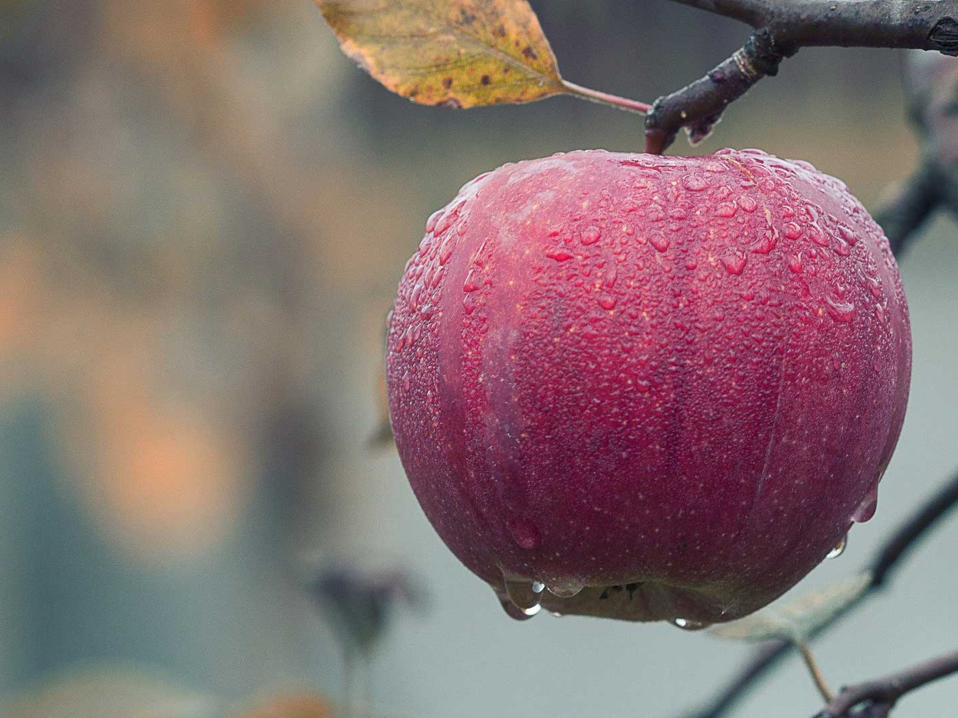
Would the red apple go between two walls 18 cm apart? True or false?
true

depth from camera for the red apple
26.3 cm

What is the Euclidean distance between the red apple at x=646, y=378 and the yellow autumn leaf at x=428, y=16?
6.6 cm

